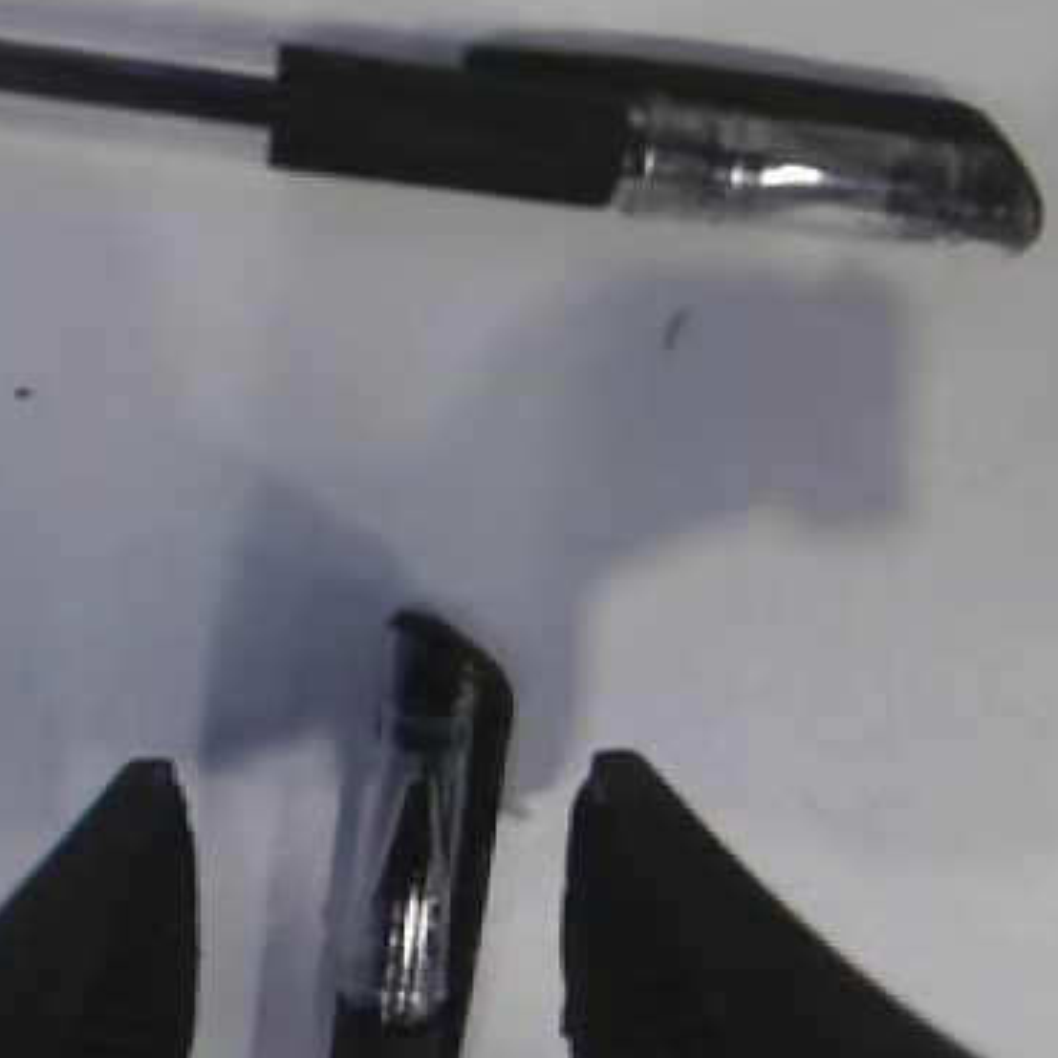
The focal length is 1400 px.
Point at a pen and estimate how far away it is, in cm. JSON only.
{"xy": [428, 801], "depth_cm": 12.9}
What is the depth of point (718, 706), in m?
0.14
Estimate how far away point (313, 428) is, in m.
0.13
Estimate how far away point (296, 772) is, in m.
0.13
